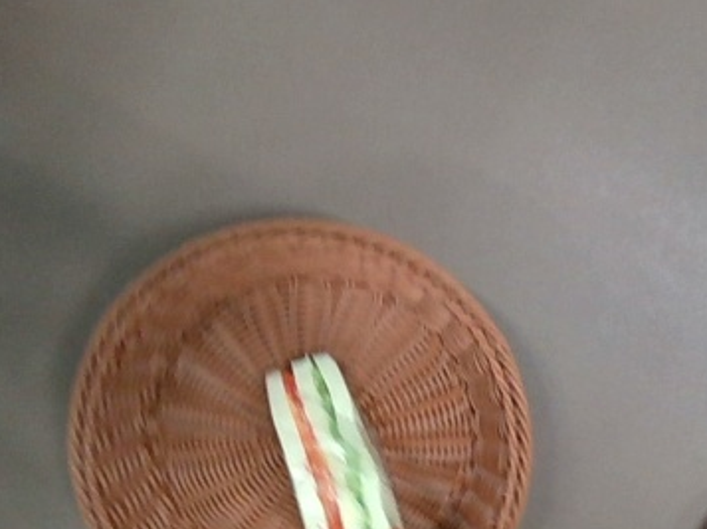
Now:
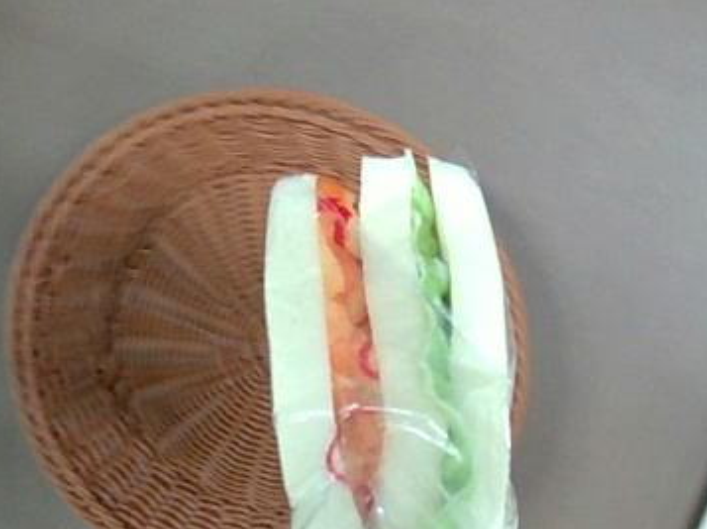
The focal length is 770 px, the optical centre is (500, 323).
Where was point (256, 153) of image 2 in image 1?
[317, 266]
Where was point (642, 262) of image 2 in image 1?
[633, 407]
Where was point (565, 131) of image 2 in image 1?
[587, 289]
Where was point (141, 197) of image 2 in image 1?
[213, 289]
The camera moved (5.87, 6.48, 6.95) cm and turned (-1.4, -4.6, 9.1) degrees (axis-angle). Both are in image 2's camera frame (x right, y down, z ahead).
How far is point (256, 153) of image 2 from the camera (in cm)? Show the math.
Same point in image 1: (317, 266)
Lens distortion: small
Without the rotation = (317, 266) rotated by (1.4, 4.6, -9.1) degrees = (373, 273)
Disparity in y = 273 − 153 = 120 px
Pixels from centre = 273 − 323 = -50 px
Depth = (focal length × move down − pixels from centre × move ahead) / disparity = (770 × 6.48 − (-50) × 6.95) / 120 = (4989.6 − (-347.5)) / 120 = 5337.1 / 120 = 44.5 cm
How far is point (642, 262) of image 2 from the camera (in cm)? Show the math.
Same point in image 1: (633, 407)
Lens distortion: small
Without the rotation = (633, 407) rotated by (1.4, 4.6, -9.1) degrees = (708, 362)
Disparity in y = 362 − 262 = 100 px
Pixels from centre = 362 − 323 = 39 px
Depth = (focal length × move down − pixels from centre × move ahead) / disparity = (770 × 6.48 − 39 × 6.95) / 100 = (4989.6 − 271.05) / 100 = 4718.55 / 100 = 47.2 cm
